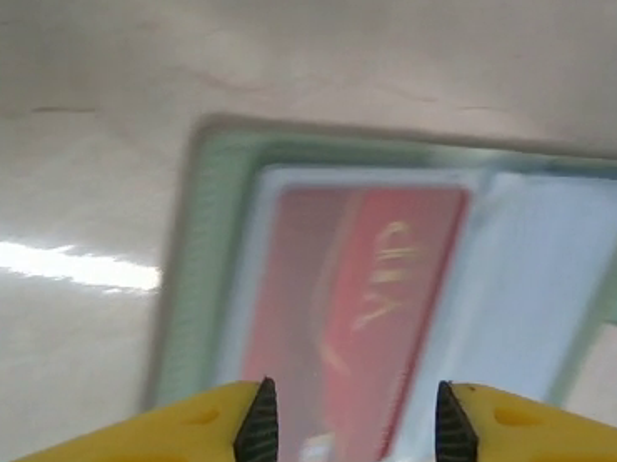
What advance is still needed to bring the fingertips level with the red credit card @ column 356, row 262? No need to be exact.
0.06 m

